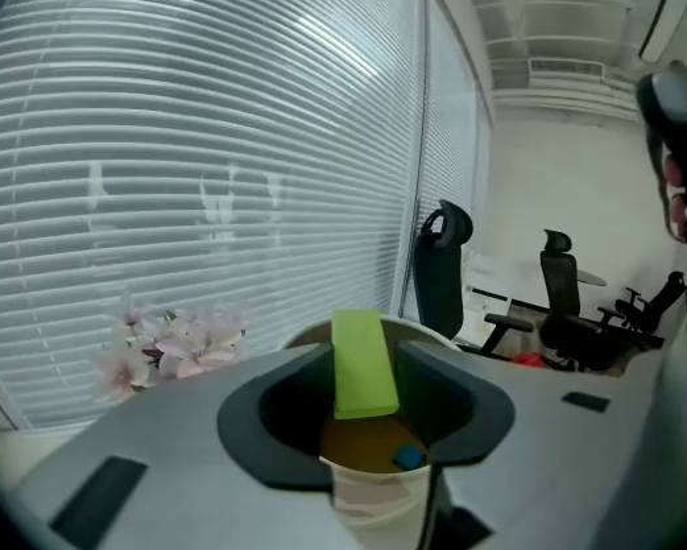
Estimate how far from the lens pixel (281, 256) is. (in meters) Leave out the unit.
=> 0.377
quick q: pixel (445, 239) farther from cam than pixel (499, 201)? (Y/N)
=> N
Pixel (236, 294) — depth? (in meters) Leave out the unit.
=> 0.333
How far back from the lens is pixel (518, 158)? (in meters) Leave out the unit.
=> 1.793
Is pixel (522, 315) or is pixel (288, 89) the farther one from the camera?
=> pixel (522, 315)
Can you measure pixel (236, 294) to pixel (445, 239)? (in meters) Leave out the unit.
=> 0.573
